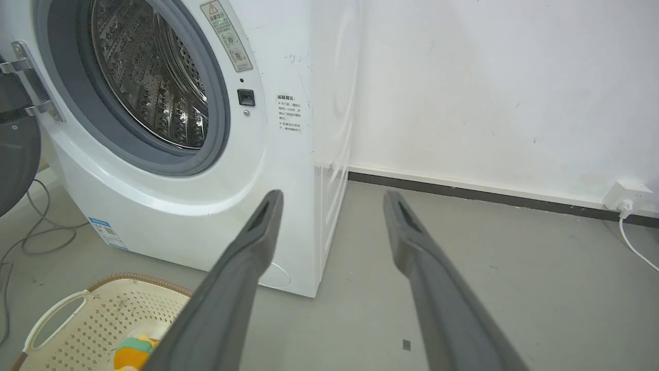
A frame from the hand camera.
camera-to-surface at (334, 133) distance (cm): 50
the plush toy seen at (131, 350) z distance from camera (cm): 44
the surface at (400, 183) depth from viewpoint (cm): 95
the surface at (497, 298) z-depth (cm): 63
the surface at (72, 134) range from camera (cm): 48
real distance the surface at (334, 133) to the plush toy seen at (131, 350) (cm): 55
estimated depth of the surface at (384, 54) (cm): 72
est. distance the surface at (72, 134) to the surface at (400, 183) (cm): 92
